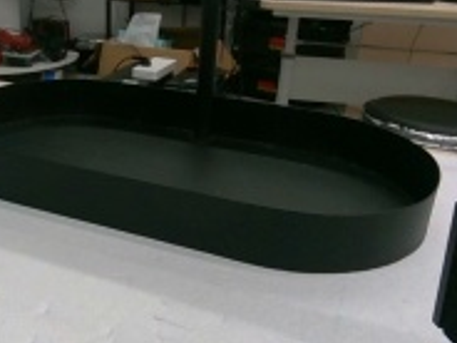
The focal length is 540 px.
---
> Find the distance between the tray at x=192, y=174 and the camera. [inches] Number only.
13.3
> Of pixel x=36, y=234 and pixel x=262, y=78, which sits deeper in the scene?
pixel x=262, y=78
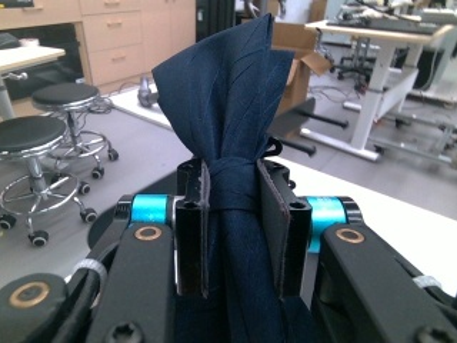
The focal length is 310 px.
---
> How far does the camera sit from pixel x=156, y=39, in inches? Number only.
114.5
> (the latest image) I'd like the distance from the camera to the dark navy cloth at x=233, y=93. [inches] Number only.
4.2
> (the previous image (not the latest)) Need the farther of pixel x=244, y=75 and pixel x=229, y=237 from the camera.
pixel x=244, y=75
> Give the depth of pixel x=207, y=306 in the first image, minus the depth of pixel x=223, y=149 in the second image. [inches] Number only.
4.3
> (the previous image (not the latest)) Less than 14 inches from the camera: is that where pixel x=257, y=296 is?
yes
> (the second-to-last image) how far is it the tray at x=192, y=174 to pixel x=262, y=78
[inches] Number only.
96.7
